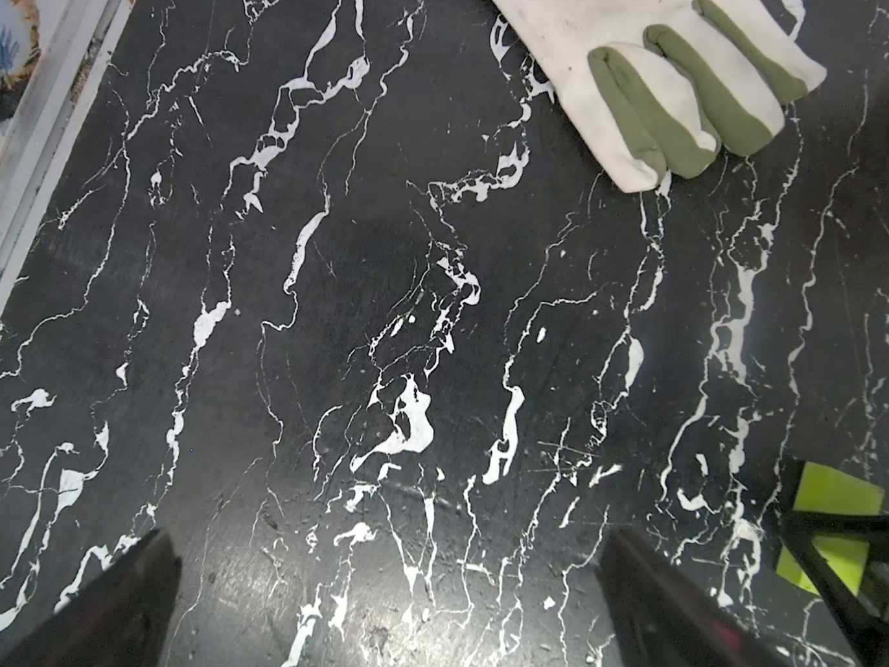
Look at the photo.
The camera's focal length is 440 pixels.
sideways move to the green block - Right 0.23 metres.
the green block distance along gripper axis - 0.10 metres.
